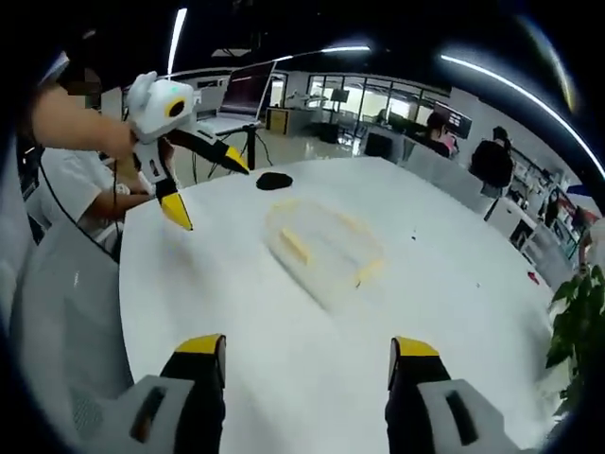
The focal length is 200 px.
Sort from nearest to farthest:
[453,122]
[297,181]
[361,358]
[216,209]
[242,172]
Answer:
1. [361,358]
2. [242,172]
3. [216,209]
4. [297,181]
5. [453,122]

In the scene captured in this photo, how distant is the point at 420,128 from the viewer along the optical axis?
2.871 meters

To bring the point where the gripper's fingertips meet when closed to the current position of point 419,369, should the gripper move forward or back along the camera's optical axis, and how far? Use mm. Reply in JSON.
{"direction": "back", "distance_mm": 68}

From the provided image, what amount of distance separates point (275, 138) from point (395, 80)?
3109mm

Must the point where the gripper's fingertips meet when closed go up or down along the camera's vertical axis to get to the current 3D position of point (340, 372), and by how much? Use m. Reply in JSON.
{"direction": "down", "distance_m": 0.101}

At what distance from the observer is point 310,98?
13.103ft

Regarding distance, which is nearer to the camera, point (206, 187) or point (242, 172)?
point (242, 172)

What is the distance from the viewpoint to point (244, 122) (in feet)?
1.885

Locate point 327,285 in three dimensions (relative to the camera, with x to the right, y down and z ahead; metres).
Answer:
(0.036, 0.067, 0.298)

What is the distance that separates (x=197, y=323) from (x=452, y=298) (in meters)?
0.432

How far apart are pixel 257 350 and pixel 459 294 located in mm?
381

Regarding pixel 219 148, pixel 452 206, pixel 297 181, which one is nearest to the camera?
pixel 219 148

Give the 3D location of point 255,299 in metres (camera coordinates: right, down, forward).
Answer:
(-0.067, 0.081, 0.265)

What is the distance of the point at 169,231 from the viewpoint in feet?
1.136

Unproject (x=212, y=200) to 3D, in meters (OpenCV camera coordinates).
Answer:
(-0.227, -0.102, 0.451)

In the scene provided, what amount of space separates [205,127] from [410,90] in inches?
190.03

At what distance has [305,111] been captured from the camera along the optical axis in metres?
3.796

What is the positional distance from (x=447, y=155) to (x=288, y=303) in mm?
1925

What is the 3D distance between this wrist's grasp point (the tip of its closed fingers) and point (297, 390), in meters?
0.123

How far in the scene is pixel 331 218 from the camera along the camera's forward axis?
440 mm

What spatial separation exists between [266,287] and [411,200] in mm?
553

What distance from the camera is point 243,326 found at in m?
0.231

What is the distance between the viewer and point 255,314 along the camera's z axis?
0.812ft

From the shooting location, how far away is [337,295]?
0.937 ft

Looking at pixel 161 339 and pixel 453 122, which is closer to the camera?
pixel 161 339

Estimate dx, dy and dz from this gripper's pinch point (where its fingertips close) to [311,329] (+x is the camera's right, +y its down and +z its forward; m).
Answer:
(-0.001, 0.059, 0.113)

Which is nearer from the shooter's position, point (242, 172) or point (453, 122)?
point (242, 172)
